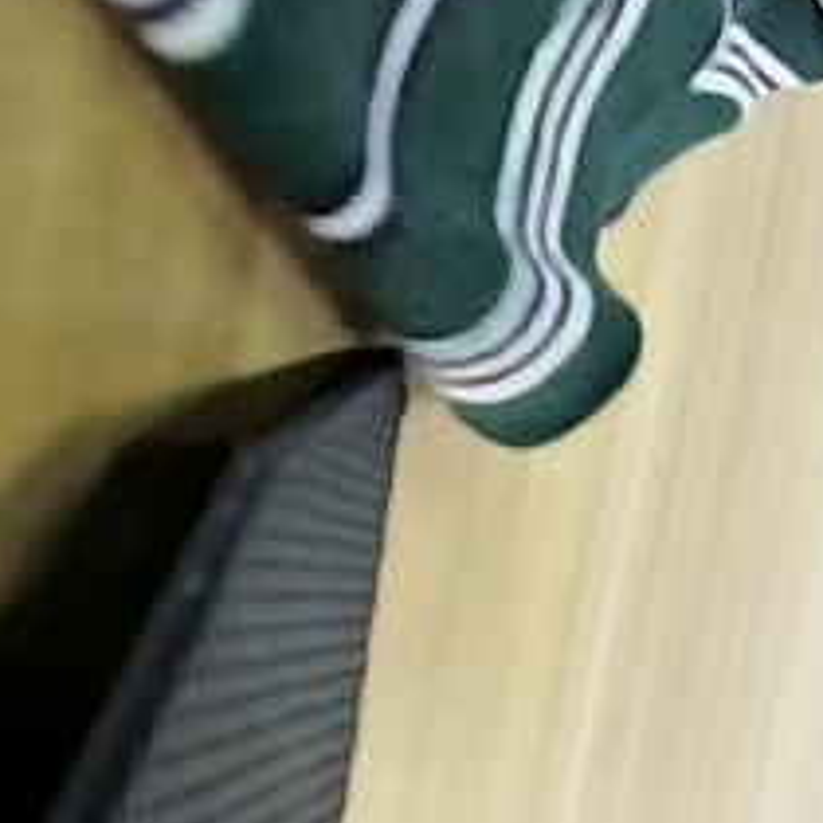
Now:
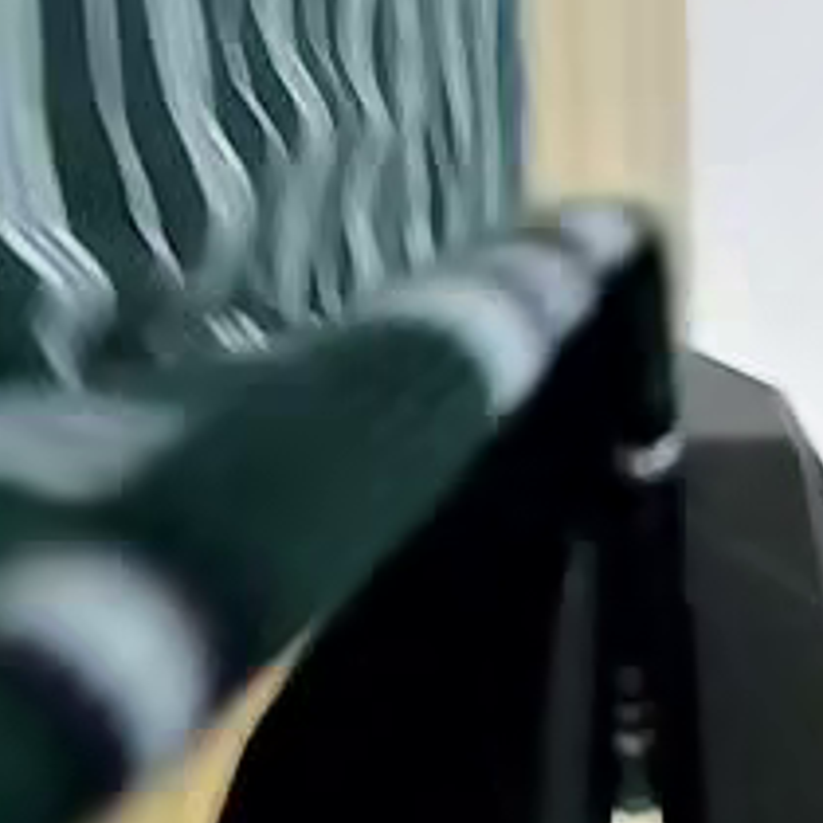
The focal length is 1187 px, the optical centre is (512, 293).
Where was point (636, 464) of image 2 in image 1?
on the gripper
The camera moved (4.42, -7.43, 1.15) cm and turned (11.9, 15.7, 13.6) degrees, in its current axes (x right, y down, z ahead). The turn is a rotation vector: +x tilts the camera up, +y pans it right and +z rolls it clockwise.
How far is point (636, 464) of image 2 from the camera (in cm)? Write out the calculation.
In image 1: it moves with the camera, so can't triangulate
Depth ≈ 7.6 cm
